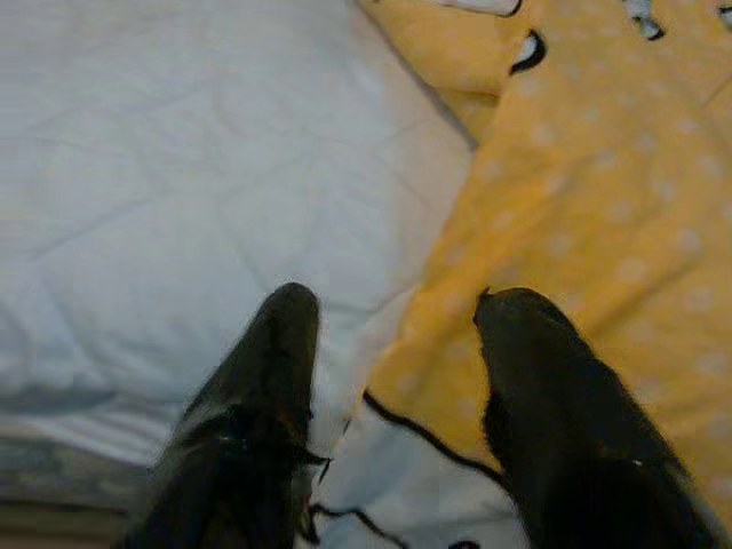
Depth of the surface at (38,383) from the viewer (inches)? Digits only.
10.5
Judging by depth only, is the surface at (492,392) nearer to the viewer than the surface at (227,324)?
yes
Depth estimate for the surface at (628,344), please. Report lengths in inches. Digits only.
7.8
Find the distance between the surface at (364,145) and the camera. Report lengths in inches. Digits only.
12.1
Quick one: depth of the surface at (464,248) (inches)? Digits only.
8.5
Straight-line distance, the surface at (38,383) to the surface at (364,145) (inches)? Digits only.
9.6
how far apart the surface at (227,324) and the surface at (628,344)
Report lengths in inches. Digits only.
7.9
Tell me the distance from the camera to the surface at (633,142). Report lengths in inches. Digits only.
8.5
